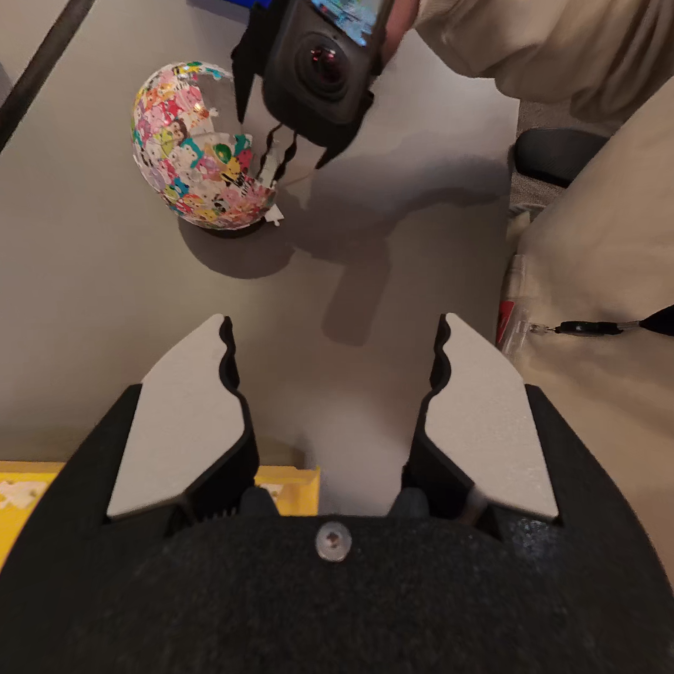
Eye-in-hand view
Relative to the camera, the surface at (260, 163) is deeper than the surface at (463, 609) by 20.0 cm.
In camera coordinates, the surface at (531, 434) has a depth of 7.1 cm.
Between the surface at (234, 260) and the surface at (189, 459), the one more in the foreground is the surface at (189, 459).
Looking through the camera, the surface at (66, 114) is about 32.7 cm away.
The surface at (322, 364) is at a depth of 32.2 cm.
